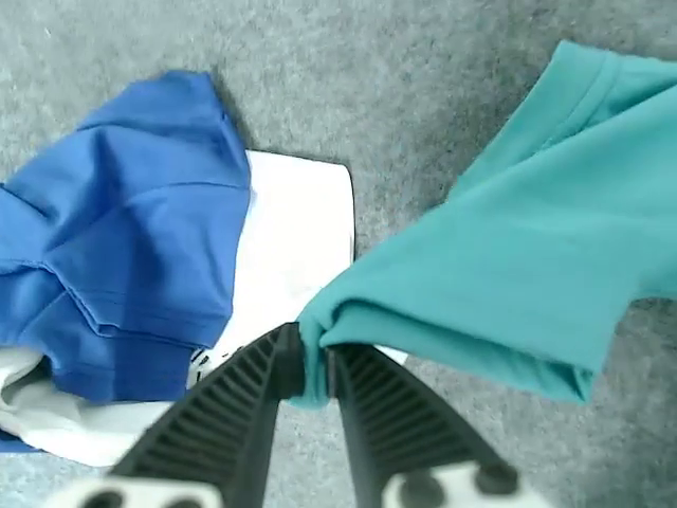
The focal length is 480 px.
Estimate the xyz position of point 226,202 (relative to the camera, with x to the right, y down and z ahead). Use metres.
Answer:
(-0.062, -0.030, 0.270)

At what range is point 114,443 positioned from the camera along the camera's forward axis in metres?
0.211

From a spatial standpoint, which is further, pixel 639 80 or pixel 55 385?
pixel 55 385

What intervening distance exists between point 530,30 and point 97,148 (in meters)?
0.238

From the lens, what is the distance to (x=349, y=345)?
0.124 metres

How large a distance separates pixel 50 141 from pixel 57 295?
0.147 m

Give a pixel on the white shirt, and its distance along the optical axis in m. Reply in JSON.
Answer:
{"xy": [300, 238], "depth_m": 0.276}

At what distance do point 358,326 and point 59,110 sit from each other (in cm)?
29.4

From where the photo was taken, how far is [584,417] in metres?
0.253

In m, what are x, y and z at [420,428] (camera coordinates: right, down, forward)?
(0.016, 0.033, 0.092)

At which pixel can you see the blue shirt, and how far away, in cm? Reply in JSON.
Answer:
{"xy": [127, 232], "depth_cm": 26.8}

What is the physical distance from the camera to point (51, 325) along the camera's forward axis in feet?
0.719

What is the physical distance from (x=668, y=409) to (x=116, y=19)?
39.0 cm

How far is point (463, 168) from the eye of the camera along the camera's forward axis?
260 millimetres

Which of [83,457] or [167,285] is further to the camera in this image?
[167,285]

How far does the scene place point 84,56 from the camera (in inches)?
12.34

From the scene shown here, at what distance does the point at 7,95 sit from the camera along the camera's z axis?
32.9 centimetres

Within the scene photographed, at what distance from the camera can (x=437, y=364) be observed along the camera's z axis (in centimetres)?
27.0

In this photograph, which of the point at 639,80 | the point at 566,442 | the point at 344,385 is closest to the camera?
the point at 344,385
